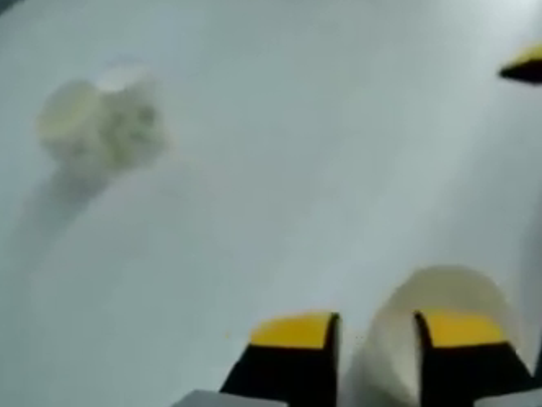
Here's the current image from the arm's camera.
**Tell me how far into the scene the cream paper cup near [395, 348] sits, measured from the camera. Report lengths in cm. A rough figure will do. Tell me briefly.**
About 14 centimetres from the camera.

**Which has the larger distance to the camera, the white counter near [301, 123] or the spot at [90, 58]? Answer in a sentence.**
The spot at [90, 58] sits farther back.

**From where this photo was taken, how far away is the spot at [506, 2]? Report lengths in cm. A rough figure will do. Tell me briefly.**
Estimated at 54 centimetres.

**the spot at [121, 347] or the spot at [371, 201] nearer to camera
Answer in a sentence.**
It's the spot at [121, 347].

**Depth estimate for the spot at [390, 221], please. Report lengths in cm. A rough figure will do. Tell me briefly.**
Looks like 28 centimetres.

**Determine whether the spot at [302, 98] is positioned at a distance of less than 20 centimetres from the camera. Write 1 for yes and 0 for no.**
0

